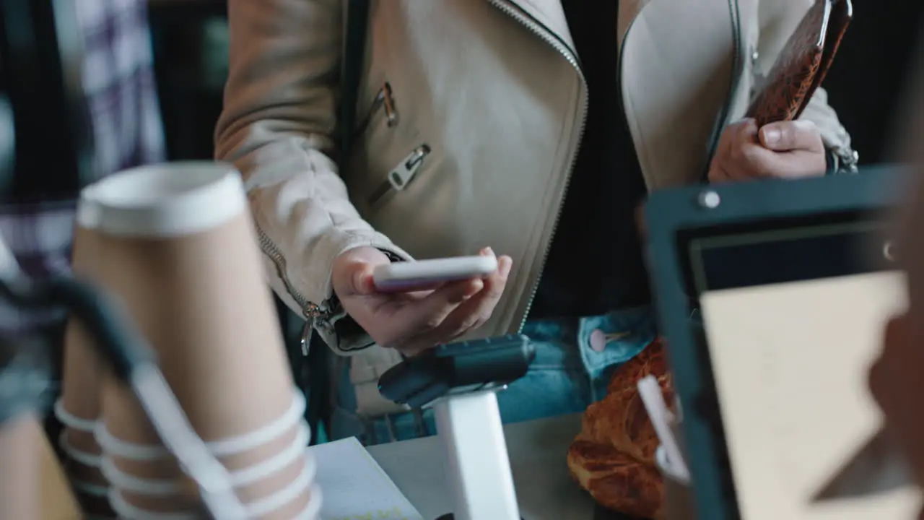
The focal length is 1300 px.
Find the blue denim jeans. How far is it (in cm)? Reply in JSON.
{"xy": [530, 393], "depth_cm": 106.6}
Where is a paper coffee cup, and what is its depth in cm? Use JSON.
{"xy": [193, 298], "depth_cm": 51.5}
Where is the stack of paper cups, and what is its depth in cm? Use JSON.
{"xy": [82, 379], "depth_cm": 54.0}
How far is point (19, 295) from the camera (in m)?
0.501
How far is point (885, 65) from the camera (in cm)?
138.2
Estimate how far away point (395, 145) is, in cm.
109.9
